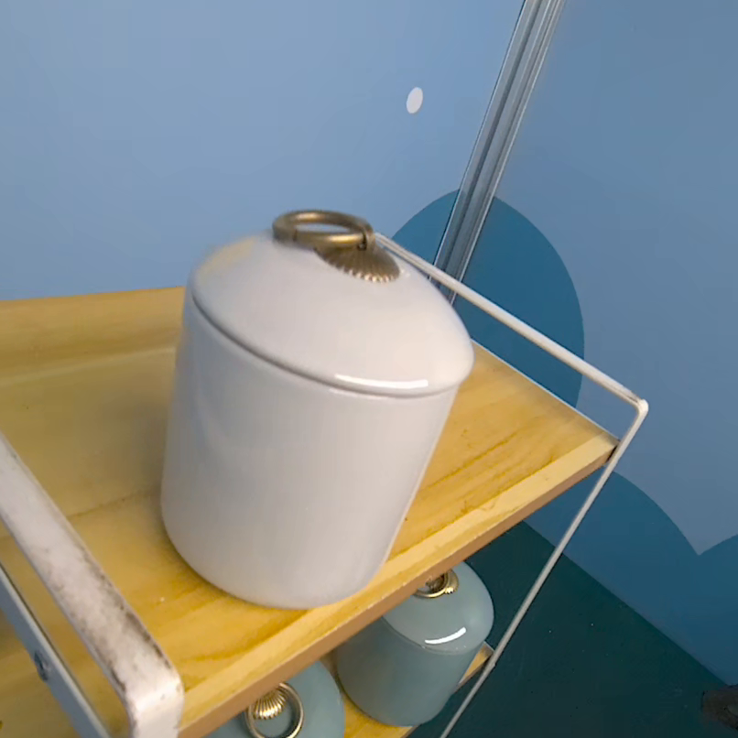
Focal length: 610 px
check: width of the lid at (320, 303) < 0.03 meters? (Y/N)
N
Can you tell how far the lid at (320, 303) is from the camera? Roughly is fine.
14 centimeters
